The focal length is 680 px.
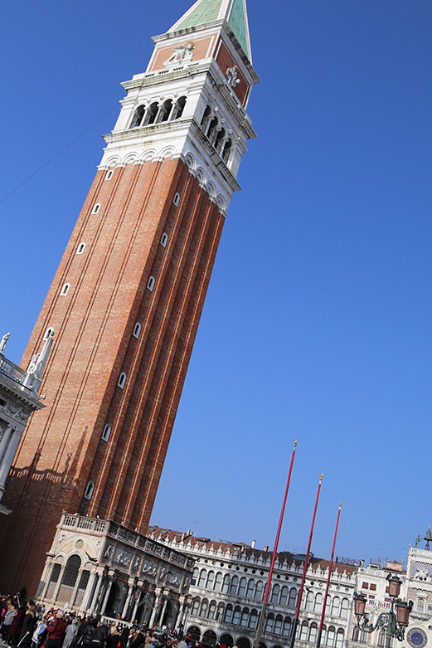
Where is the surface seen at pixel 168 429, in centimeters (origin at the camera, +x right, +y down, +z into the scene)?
(-294, 644, 4266)

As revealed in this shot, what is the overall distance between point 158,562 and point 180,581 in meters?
2.97

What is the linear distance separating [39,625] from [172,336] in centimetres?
2265

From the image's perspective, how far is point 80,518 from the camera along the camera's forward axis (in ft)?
107

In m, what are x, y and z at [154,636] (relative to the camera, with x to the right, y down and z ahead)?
(-2.01, 10.10, 22.98)

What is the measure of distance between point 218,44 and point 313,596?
5186 cm

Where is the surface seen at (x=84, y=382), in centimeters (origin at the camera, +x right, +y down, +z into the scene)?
(-718, 312, 3728)

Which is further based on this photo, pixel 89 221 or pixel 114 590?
pixel 89 221

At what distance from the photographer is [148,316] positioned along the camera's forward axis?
4004cm

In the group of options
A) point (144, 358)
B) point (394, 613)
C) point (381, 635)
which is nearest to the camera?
point (394, 613)

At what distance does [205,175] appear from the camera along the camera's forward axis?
4636cm

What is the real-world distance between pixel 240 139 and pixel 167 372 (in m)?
19.4

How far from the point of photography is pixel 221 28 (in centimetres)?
4866

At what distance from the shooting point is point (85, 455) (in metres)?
35.0

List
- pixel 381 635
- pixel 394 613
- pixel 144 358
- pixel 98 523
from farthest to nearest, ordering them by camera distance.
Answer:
pixel 381 635 → pixel 144 358 → pixel 98 523 → pixel 394 613

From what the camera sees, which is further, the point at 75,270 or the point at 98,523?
the point at 75,270

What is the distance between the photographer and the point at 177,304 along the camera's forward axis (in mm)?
43682

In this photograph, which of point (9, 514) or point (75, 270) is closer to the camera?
point (9, 514)

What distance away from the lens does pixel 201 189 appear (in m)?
45.9

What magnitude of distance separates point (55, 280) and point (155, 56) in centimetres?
2086

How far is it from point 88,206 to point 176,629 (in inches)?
1022

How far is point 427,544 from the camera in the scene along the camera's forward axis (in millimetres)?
65283

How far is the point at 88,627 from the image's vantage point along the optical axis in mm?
21791
